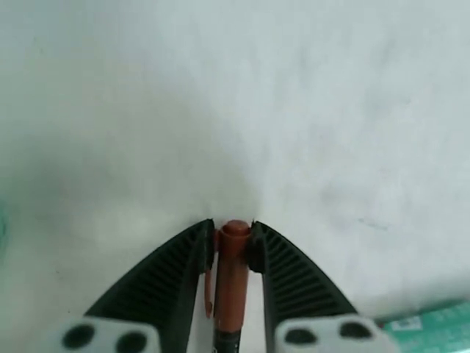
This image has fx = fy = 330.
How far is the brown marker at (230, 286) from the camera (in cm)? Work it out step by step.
Real span ~ 1.2 cm
Endpoints: (216, 286), (246, 286)
Span in the image = 246 - 216 = 30 px
Depth = focal length * real span / span in the image = 330 * 1.2 / 30 = 13.2 cm
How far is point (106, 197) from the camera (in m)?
0.148
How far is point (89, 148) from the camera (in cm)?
14.3
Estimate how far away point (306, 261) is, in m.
0.105
